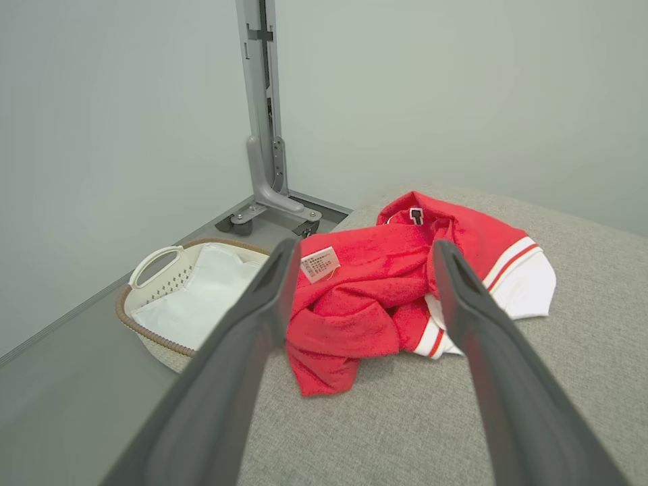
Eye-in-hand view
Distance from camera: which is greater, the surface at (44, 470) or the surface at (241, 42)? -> The surface at (241, 42)
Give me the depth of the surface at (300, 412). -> 8.4 inches
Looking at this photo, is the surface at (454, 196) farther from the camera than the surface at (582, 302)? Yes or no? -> Yes
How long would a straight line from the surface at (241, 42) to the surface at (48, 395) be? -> 31.0 inches
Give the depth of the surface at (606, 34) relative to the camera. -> 17.7 inches
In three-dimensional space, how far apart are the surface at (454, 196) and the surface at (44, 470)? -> 27.5 inches
